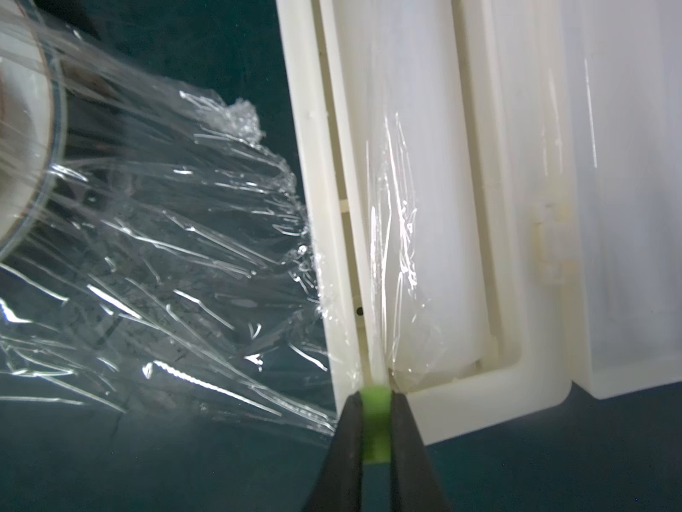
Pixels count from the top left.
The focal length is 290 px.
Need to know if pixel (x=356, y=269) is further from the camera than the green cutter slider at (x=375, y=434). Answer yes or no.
Yes.

